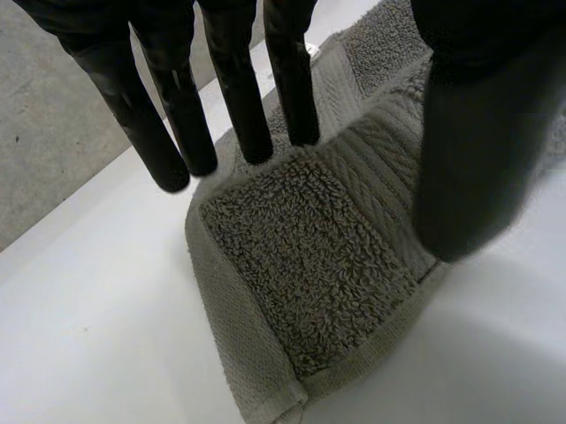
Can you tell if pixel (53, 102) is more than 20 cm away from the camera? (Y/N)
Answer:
Y
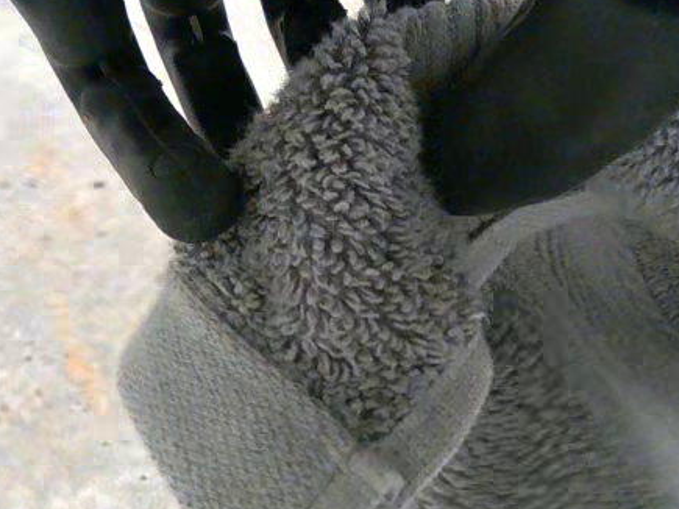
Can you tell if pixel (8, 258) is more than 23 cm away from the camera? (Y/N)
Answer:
Y
